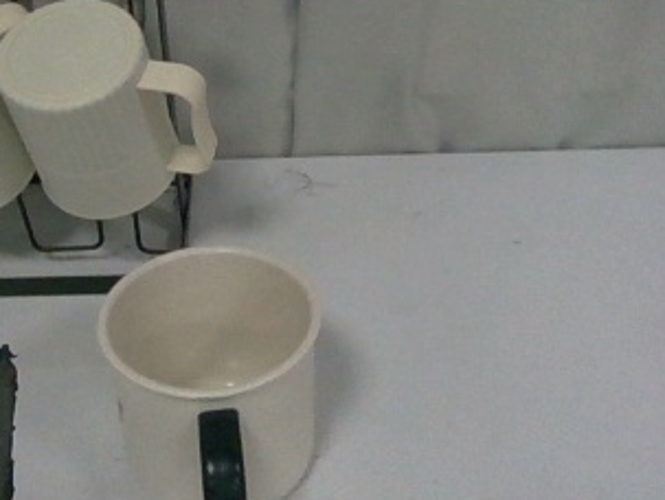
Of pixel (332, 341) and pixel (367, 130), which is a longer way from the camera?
pixel (367, 130)

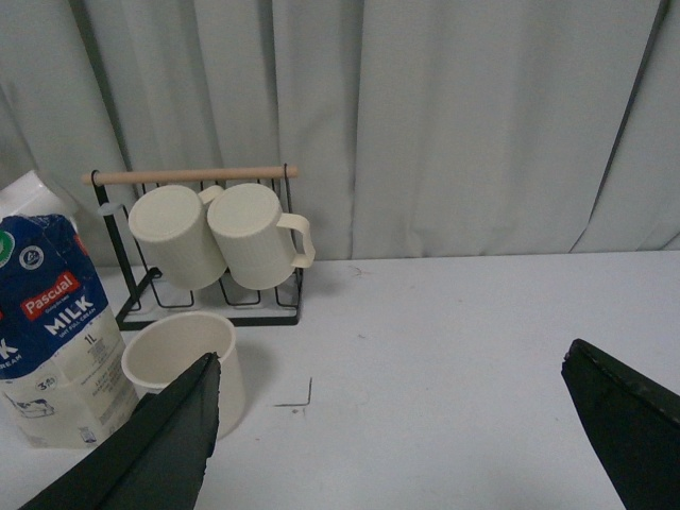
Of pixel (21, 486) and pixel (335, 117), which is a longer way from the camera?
pixel (335, 117)

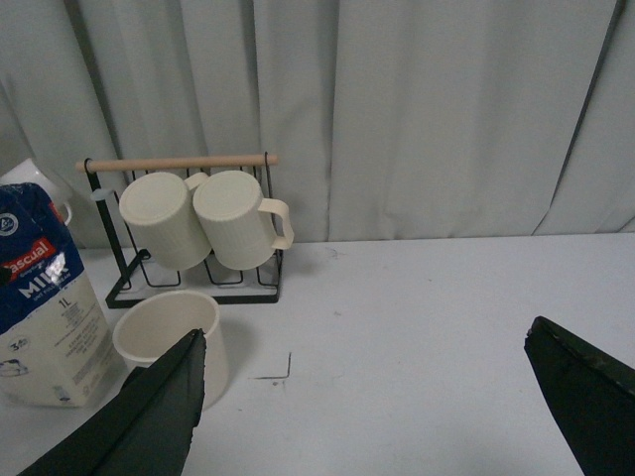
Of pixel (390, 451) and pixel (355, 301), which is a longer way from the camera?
pixel (355, 301)

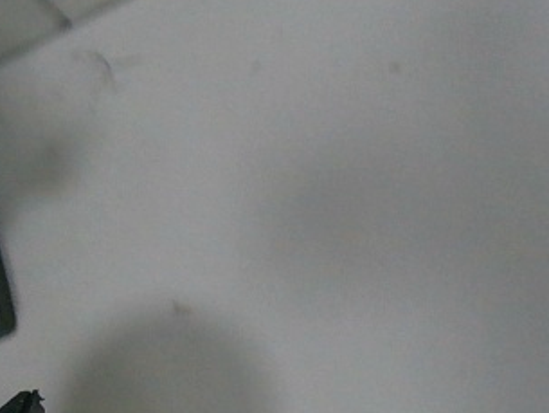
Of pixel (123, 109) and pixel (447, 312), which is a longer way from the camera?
pixel (123, 109)

